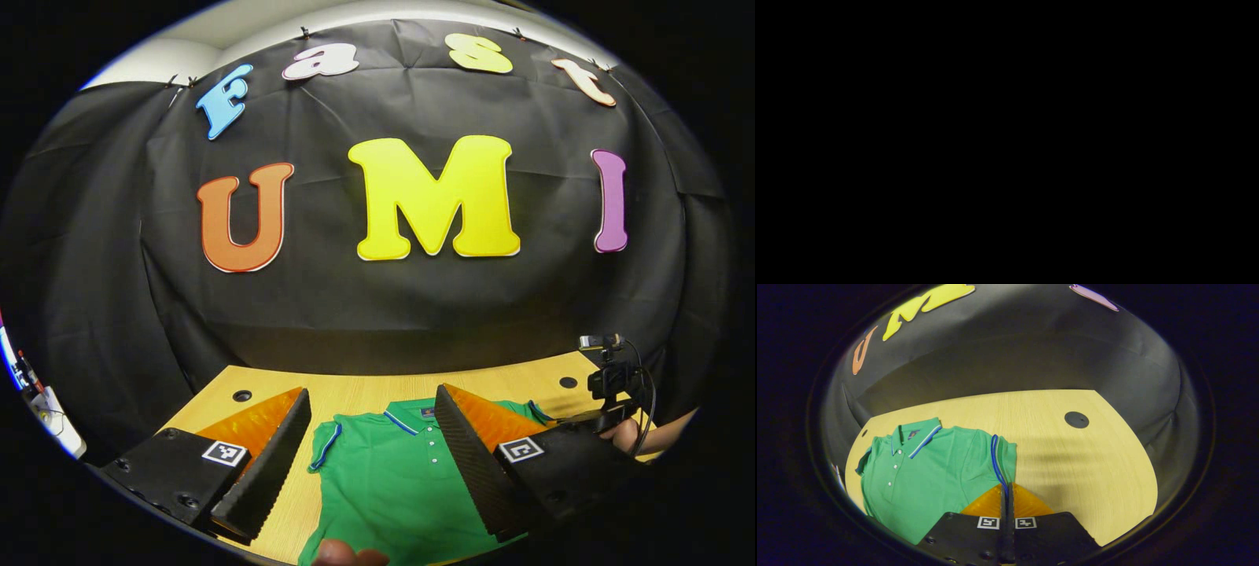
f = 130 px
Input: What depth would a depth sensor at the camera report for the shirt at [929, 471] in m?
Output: From the lens, the shirt at [929, 471] is about 0.167 meters away.
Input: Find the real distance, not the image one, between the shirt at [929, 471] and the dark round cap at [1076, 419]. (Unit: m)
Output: From the shirt at [929, 471] to the dark round cap at [1076, 419] it is 0.301 meters.
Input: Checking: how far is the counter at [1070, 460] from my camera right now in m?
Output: Judging by eye, the counter at [1070, 460] is 0.167 meters from the camera.
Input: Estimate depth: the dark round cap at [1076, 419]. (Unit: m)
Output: The camera's distance to the dark round cap at [1076, 419] comes out to 0.233 meters.
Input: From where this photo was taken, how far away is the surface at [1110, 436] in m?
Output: The photo places the surface at [1110, 436] at a depth of 0.186 meters.
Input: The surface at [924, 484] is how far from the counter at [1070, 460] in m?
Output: Measured in 3D, the distance from the counter at [1070, 460] to the surface at [924, 484] is 0.235 meters.
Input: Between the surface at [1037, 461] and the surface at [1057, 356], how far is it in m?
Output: Measured in 3D, the distance from the surface at [1057, 356] to the surface at [1037, 461] is 0.264 meters.
